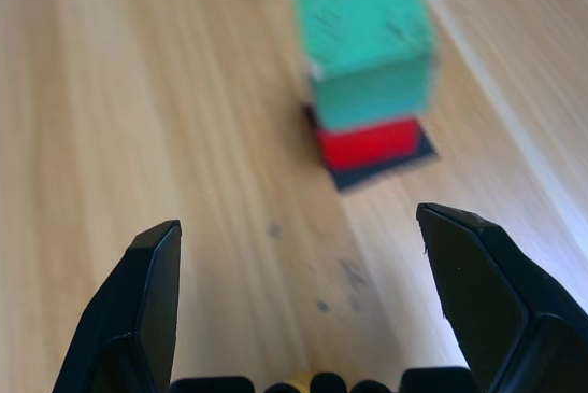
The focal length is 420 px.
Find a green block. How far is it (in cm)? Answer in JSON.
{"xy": [363, 16], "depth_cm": 13.9}
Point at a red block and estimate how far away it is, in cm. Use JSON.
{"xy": [395, 138], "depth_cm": 18.4}
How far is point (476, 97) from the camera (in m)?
0.198
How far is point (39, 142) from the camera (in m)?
0.267
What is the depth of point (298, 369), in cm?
18.5
